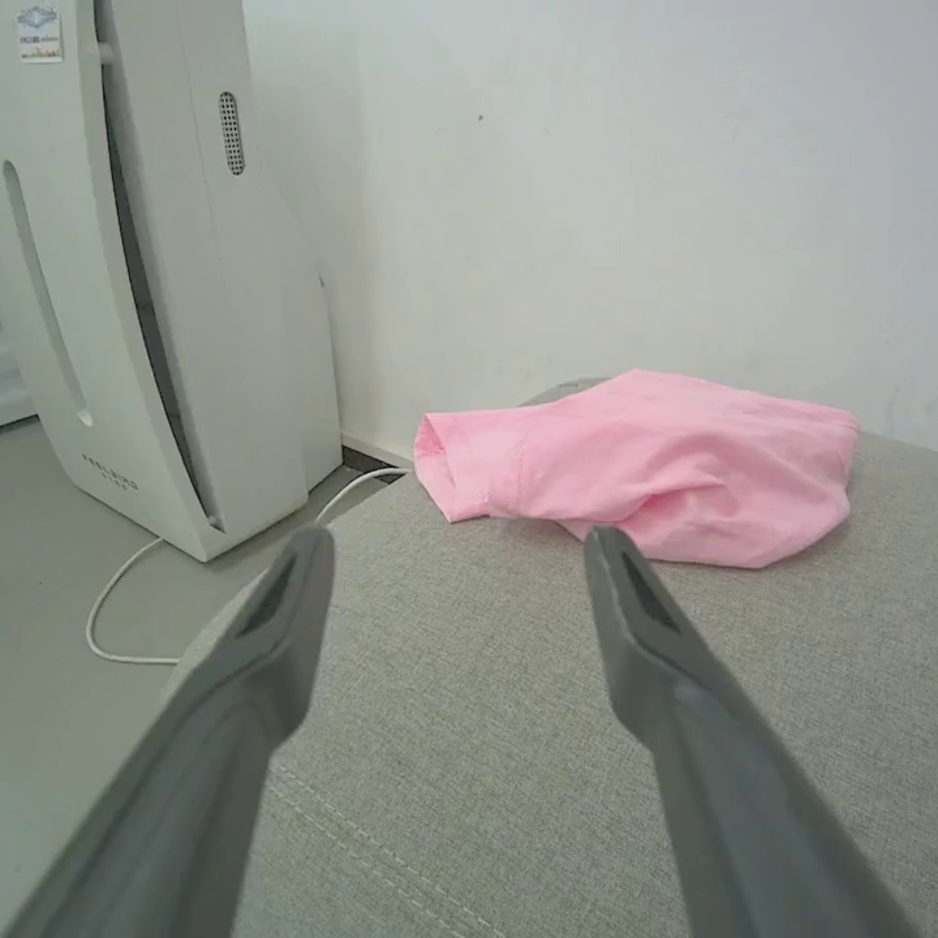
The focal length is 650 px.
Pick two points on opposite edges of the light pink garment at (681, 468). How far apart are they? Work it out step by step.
Real size: about 29.9 cm
Opposite edges: (423, 422), (847, 499)
Size in the image = sqrt((847 - 423)^2 + (499 - 422)^2) = 431 px
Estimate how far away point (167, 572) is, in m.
0.94
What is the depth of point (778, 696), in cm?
26.9
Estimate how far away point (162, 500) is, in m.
0.91
